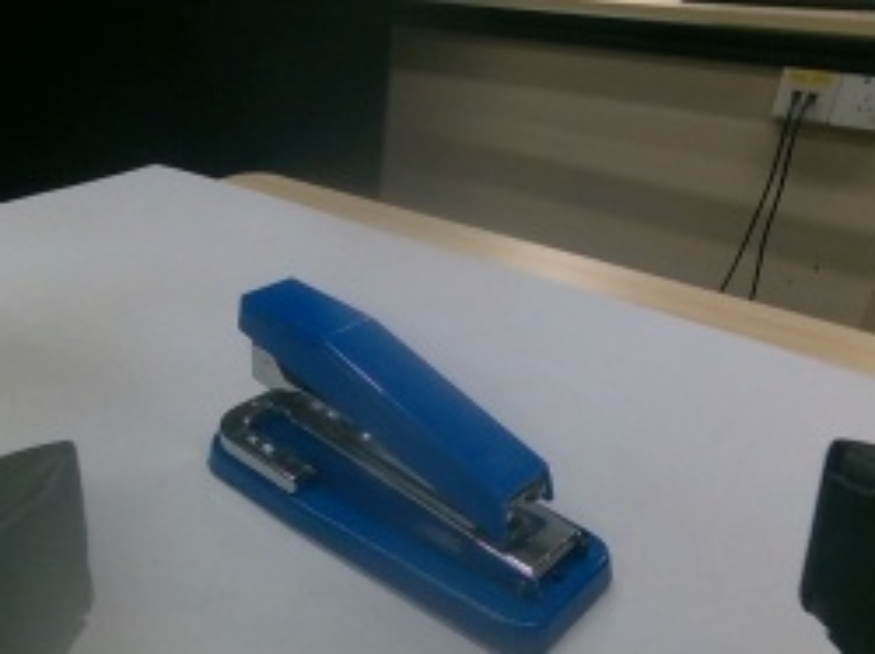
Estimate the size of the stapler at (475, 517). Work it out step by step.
Actual size ~ 12.9 cm
Endpoints: (257, 372), (595, 597)
Size in pixels = sqrt((595 - 257)**2 + (597 - 372)**2) = 406 px
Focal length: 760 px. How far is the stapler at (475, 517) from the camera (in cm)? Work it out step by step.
Depth = focal length * actual size / size in pixels = 760 * 12.9 / 406 = 24.1 cm
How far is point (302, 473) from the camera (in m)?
0.235
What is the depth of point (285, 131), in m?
1.134
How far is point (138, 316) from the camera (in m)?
0.364
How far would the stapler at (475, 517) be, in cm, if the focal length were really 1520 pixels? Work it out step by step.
Depth = focal length * actual size / size in pixels = 1520 * 12.9 / 406 = 48.3 cm
